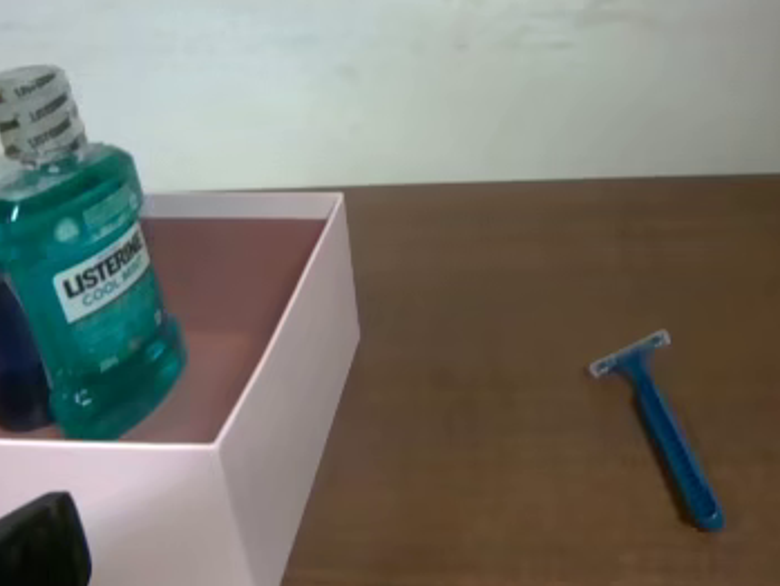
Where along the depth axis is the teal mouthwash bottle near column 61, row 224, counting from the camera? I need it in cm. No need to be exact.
30 centimetres
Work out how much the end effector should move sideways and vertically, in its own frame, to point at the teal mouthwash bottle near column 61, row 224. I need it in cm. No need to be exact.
Left by 16 centimetres and down by 4 centimetres
